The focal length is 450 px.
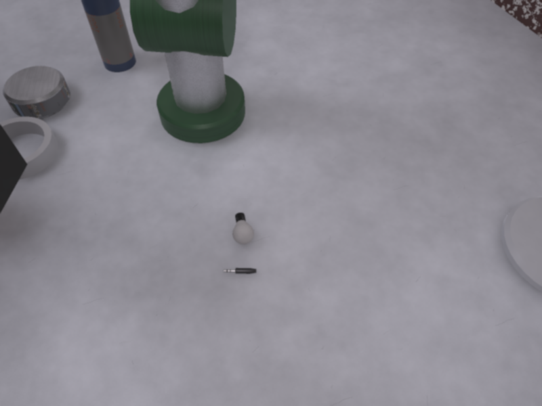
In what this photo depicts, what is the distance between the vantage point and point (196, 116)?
60.5cm

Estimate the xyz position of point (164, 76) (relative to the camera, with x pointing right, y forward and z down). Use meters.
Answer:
(-0.168, 0.709, -0.200)

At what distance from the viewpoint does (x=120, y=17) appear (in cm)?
65.7

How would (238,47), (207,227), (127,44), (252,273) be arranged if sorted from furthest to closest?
(238,47) > (127,44) > (207,227) > (252,273)

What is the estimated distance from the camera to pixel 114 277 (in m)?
0.501

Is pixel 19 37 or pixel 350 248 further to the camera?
pixel 19 37

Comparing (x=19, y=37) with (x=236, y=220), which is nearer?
(x=236, y=220)

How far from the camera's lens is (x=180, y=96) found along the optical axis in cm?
59.3

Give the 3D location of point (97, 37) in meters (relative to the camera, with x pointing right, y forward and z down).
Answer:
(-0.260, 0.669, -0.248)

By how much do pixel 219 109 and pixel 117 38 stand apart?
0.681 ft

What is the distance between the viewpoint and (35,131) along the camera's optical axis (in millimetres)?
629

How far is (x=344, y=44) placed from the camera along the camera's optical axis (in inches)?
30.01

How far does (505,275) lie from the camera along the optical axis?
505 millimetres

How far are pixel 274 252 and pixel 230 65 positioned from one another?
357 mm

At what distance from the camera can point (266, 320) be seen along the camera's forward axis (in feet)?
1.551

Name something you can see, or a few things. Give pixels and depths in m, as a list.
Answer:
- plug (242, 271): 0.500 m
- bulb (242, 230): 0.510 m
- can (36, 92): 0.633 m

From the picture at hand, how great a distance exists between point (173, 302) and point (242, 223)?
4.58 inches

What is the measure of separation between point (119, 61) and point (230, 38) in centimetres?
24.7
